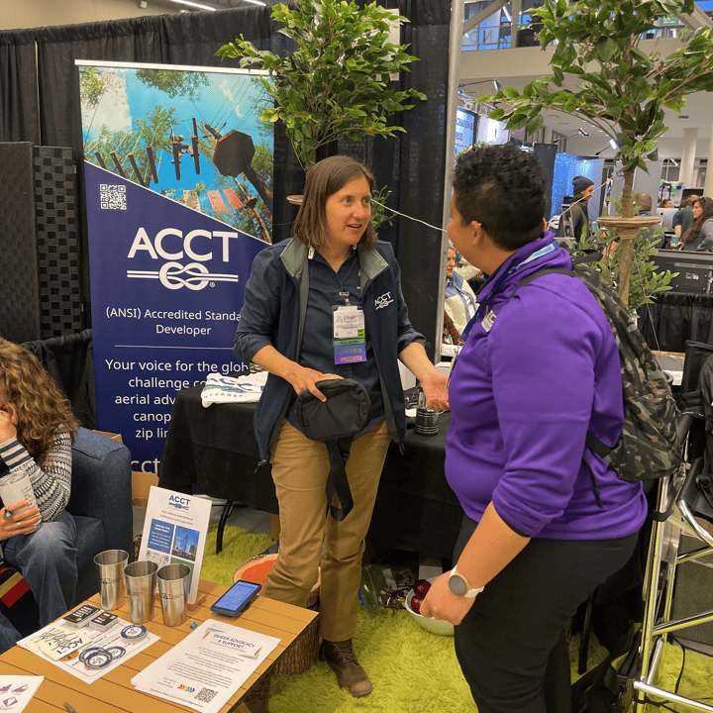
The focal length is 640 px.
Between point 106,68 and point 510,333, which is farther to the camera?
point 106,68

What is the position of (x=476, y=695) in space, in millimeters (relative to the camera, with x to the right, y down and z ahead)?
(229, 647, 1212)

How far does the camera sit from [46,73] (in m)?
3.96

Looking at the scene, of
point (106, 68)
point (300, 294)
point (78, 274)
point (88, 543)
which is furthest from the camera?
point (78, 274)

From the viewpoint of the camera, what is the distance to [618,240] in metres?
2.62

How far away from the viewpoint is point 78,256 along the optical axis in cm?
380

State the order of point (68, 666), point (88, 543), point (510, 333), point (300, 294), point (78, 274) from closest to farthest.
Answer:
1. point (510, 333)
2. point (68, 666)
3. point (300, 294)
4. point (88, 543)
5. point (78, 274)

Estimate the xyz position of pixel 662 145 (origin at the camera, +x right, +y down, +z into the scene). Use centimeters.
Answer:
(964, -667, 2006)

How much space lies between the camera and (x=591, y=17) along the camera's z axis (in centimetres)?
179

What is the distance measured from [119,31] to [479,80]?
634 cm

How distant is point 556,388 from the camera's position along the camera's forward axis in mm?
916

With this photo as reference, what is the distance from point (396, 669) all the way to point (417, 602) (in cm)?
25

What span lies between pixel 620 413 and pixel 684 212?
850cm

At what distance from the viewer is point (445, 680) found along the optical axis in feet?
6.63

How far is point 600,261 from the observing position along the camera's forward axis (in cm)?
236

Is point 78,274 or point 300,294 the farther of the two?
point 78,274

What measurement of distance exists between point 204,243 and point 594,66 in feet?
18.8

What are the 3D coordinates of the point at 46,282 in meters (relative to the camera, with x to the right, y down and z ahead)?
(-1.76, -0.42, 3.60)

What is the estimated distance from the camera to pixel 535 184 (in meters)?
1.03

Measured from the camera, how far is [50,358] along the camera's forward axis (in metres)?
3.52

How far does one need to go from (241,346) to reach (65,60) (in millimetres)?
3172

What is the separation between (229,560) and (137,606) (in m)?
1.24

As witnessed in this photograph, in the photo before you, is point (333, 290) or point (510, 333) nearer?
point (510, 333)
